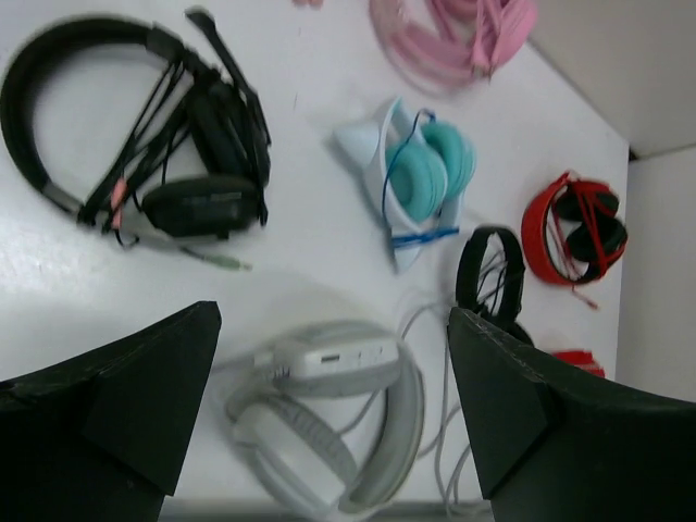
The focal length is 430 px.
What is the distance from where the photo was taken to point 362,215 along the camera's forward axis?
0.47 meters

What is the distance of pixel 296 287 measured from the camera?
42.0 cm

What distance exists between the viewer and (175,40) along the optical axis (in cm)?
32.5

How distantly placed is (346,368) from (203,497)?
17.2 centimetres

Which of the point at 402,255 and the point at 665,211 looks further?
the point at 665,211

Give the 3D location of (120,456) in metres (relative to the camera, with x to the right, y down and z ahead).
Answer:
(-0.047, 0.040, 0.088)

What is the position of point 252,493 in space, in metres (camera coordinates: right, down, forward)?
(-0.086, 0.205, 0.381)

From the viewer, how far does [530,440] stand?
0.277 feet

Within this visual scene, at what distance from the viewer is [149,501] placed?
0.344ft

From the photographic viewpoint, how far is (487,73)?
0.51 m

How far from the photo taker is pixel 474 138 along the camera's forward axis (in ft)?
1.95

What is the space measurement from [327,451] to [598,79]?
0.77 metres

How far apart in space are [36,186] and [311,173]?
0.24m

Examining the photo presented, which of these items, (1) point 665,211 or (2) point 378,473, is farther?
(1) point 665,211

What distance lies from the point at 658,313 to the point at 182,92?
2.889 feet

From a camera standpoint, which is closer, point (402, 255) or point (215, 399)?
point (215, 399)

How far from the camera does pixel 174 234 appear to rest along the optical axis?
0.31 m
